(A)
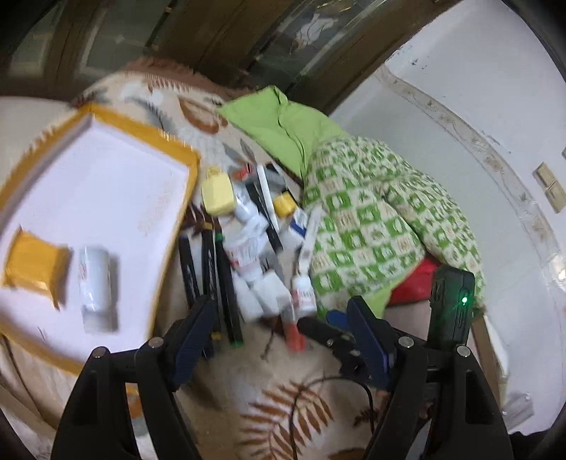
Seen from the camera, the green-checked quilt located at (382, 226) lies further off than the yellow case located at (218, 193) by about 7 cm.
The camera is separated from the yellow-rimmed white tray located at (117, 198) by 21 cm.
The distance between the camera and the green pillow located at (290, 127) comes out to 57 cm.
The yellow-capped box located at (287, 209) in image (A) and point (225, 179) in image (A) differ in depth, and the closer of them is point (225, 179) in image (A).
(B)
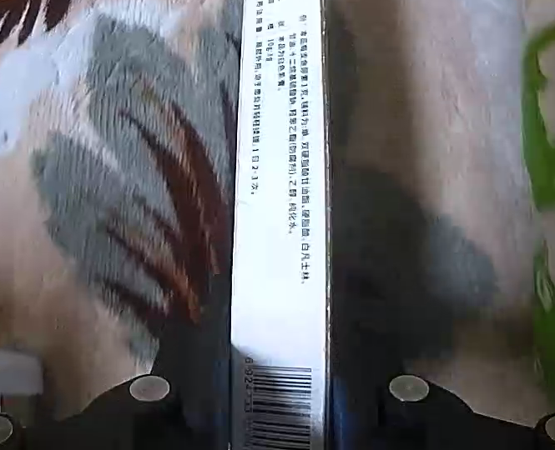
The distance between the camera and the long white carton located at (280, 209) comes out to 10 cm.
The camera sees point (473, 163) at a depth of 12 cm.
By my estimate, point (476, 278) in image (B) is 12 cm from the camera.
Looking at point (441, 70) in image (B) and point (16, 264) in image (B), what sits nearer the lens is point (441, 70) in image (B).
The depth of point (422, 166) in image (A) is 73 cm.
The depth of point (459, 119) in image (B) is 12 cm.
